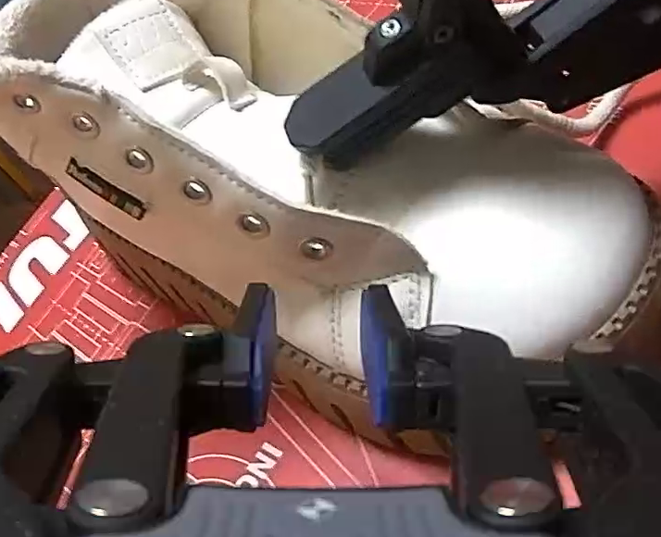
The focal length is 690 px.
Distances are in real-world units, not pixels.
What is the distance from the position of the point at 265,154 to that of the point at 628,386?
0.13 meters

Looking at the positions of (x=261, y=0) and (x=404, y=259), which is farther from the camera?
(x=261, y=0)

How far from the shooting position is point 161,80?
20.8 centimetres

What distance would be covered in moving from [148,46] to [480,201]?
0.12 metres

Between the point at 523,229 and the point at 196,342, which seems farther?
the point at 523,229

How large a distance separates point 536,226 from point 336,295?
5.5 centimetres

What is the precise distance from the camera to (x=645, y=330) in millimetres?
174

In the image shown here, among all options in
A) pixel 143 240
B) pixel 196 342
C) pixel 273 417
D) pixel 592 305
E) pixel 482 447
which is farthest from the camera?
pixel 273 417

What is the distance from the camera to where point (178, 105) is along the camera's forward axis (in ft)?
0.66

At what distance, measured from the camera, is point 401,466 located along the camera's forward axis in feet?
0.69

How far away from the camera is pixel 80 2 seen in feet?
0.76

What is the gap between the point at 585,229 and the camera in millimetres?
168

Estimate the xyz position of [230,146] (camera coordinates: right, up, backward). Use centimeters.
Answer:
(-2.9, 3.4, -19.3)

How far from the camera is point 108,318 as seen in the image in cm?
29.6

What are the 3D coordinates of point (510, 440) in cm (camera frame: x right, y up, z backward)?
(2.0, -2.0, -7.6)

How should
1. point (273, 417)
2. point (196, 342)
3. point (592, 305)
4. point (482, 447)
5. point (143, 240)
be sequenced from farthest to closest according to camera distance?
1. point (273, 417)
2. point (143, 240)
3. point (592, 305)
4. point (196, 342)
5. point (482, 447)

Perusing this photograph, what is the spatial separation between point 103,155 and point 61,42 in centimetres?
8.6

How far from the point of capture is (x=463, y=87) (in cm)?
17.1

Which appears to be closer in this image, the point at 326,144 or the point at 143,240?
the point at 326,144

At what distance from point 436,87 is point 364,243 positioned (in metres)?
0.04

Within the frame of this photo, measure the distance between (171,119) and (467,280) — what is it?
0.10 meters

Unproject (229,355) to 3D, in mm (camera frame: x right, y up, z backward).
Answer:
(-16, -14, -108)

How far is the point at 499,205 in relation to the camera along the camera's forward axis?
175 mm
